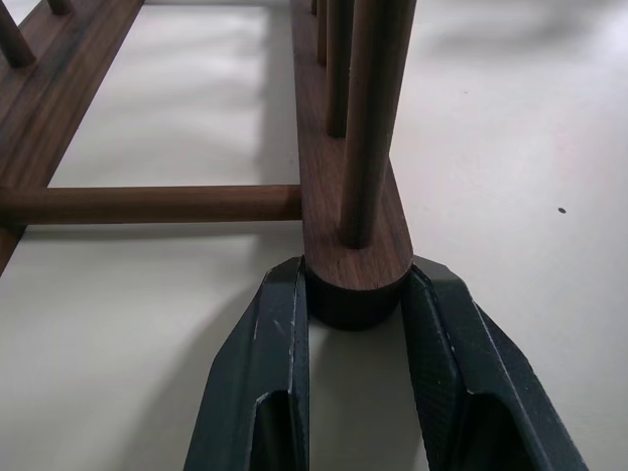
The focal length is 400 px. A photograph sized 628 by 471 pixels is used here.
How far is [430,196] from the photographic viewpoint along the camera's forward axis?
12.6cm

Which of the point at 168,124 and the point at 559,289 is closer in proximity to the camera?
the point at 559,289

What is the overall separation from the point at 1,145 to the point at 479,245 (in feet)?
0.457

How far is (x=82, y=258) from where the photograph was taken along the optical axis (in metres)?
0.108

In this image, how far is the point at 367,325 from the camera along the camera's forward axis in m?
0.095

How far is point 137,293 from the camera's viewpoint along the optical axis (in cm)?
10.1

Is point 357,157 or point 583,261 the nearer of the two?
point 357,157

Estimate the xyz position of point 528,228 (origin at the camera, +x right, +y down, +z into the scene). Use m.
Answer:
(0.065, -0.002, 0.119)

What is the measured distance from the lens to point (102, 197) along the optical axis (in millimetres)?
104

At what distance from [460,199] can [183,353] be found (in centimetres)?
9.2

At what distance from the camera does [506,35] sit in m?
0.194

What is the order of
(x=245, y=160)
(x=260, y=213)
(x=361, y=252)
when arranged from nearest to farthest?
1. (x=361, y=252)
2. (x=260, y=213)
3. (x=245, y=160)

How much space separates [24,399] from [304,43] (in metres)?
0.132

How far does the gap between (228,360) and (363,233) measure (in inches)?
1.45

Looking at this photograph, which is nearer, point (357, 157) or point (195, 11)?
point (357, 157)

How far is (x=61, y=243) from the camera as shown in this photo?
11.1cm

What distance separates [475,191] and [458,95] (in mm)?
55

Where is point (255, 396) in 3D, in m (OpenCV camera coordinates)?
(-0.009, 0.024, 0.058)

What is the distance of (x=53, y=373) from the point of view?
0.089 m

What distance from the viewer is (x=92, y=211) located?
0.341ft

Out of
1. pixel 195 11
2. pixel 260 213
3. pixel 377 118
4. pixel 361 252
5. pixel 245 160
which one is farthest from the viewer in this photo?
pixel 195 11

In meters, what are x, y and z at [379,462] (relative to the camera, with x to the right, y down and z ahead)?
(0.013, 0.046, 0.079)

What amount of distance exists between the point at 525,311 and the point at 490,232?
26 millimetres
